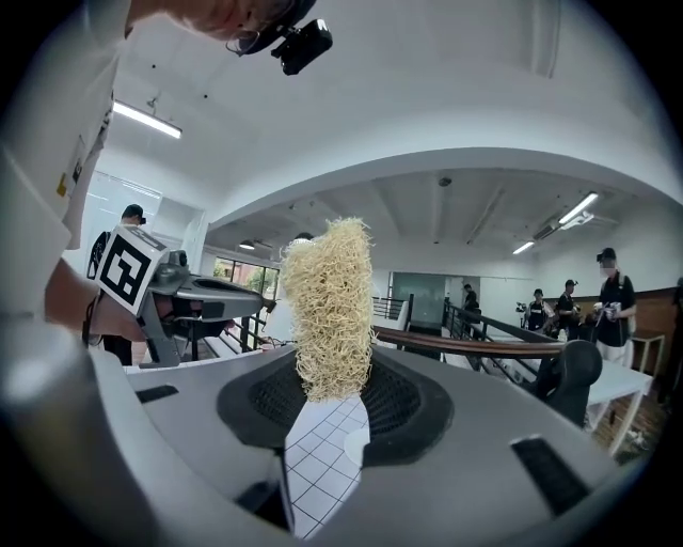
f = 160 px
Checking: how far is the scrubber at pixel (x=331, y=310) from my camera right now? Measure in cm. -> about 8.7 cm
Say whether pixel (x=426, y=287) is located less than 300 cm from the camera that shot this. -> no
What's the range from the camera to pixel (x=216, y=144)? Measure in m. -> about 2.034 m
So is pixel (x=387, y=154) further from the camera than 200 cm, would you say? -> no
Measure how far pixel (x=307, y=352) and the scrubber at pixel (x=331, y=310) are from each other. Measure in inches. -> about 1.1 in
